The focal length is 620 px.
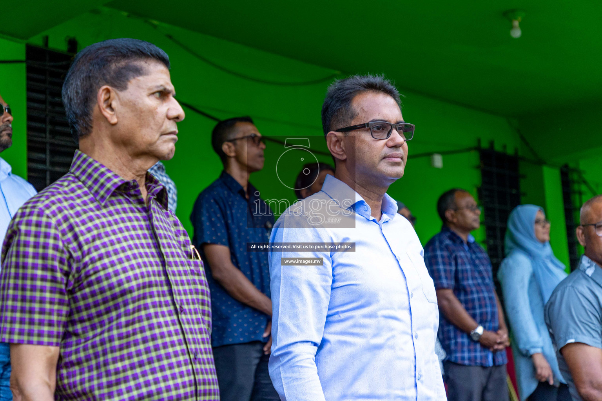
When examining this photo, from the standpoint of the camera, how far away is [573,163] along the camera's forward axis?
7.32 meters

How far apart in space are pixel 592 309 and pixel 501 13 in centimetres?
247

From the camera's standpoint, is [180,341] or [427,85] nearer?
[180,341]

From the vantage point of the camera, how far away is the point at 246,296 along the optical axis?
2971 millimetres

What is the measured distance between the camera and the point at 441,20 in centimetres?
443

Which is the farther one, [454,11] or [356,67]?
[356,67]

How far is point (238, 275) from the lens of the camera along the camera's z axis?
2.98 m

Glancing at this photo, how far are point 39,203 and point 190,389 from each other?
52 cm

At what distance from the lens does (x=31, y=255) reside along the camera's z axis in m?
1.27

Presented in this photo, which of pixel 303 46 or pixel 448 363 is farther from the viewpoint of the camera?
pixel 303 46

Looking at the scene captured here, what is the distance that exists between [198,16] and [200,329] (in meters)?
3.28

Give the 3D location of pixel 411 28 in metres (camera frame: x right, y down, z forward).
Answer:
(0.81, -1.26, 4.55)

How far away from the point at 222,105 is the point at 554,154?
3.94 meters

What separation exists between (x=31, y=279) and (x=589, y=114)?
6354 millimetres

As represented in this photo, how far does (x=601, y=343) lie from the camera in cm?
257

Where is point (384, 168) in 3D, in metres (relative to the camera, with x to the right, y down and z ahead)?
(0.25, -0.10, 1.85)

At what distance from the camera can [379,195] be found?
75.9 inches

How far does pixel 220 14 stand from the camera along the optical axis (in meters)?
4.29

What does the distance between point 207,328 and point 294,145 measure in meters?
1.16

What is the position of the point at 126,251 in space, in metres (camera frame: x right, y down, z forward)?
(-0.39, 0.11, 1.38)

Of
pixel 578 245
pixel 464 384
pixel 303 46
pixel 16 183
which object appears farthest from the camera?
pixel 578 245

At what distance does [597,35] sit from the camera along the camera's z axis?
473 cm

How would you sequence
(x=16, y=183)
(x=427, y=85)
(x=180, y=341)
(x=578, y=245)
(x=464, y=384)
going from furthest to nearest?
(x=578, y=245) → (x=427, y=85) → (x=464, y=384) → (x=16, y=183) → (x=180, y=341)
